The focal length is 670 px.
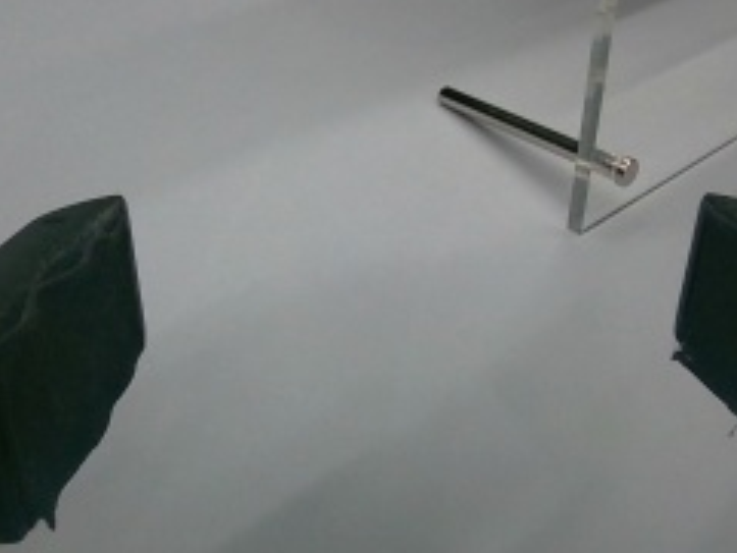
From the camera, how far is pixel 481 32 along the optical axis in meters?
0.252

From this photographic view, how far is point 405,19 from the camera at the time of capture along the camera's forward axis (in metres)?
0.253

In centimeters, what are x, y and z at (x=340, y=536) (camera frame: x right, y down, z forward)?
(-0.5, 4.6, 11.9)

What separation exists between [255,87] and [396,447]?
5.23 inches

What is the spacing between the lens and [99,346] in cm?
8.4

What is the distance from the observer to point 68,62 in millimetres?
215

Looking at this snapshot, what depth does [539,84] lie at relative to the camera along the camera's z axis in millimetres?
228

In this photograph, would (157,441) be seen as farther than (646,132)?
No

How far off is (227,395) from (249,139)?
0.088 m

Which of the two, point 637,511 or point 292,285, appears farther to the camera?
point 292,285

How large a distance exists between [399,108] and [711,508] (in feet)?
0.465

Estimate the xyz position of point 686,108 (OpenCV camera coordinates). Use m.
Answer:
(0.109, -0.058, 0.226)

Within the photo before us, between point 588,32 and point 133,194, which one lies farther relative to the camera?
point 588,32

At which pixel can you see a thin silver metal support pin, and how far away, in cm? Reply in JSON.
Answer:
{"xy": [533, 132], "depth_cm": 19.9}

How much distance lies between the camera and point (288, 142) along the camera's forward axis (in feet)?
0.641

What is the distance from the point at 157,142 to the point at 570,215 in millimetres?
119

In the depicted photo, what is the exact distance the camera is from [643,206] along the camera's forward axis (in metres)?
0.189

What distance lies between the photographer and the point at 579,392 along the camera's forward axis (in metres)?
0.143
